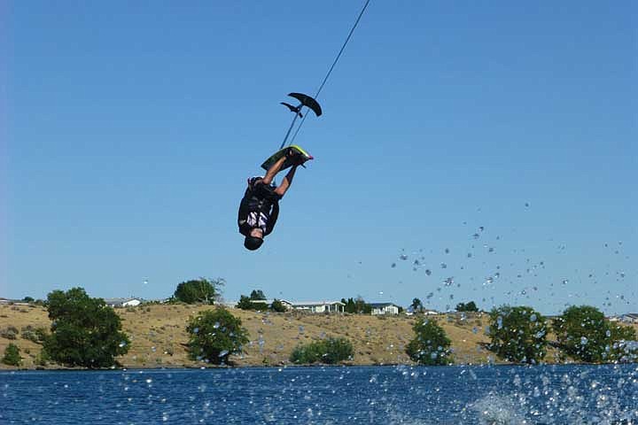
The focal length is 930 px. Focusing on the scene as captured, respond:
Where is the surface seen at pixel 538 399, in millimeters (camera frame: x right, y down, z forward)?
(12936, 11055, 54938)

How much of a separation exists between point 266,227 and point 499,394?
4641 centimetres

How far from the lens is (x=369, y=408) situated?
164 feet

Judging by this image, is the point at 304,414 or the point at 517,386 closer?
the point at 304,414

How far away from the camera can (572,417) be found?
44188mm

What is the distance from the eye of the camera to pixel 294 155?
18.8 metres

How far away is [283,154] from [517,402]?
129 feet

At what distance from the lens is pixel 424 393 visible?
6500 cm

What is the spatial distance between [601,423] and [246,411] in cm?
1845

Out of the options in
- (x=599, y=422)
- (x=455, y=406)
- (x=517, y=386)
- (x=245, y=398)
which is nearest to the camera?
(x=599, y=422)

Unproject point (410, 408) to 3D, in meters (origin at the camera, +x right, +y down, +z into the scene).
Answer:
(4.79, 10.25, 48.66)

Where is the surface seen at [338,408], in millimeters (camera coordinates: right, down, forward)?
(1029, 10603, 50312)

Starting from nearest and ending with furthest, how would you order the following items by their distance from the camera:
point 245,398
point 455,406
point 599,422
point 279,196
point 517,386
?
point 279,196
point 599,422
point 455,406
point 245,398
point 517,386

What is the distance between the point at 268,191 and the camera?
19.1 m

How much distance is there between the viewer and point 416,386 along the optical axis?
2931 inches

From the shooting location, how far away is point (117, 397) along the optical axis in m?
59.0

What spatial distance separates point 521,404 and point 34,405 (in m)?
27.2

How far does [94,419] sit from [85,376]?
33.4 meters

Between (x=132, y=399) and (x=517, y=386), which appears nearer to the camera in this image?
(x=132, y=399)

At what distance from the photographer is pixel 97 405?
175 ft

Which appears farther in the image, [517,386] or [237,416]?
[517,386]

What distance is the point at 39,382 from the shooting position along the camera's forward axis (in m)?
70.9

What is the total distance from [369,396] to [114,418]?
20.2m
